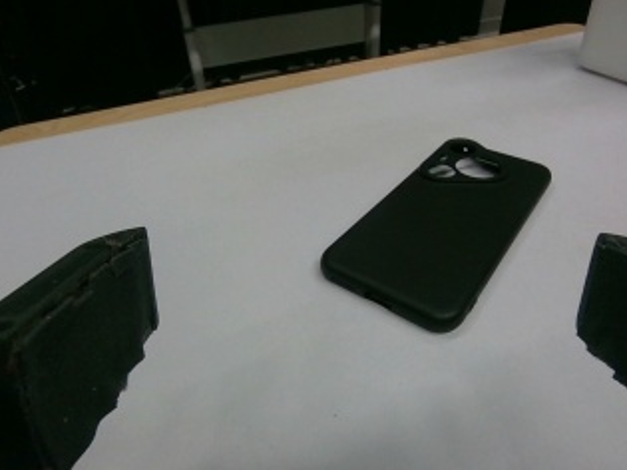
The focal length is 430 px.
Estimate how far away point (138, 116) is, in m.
0.427
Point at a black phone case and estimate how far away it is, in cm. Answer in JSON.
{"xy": [415, 257], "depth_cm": 21.7}
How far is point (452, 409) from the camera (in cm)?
16.5
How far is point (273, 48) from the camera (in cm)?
170.1
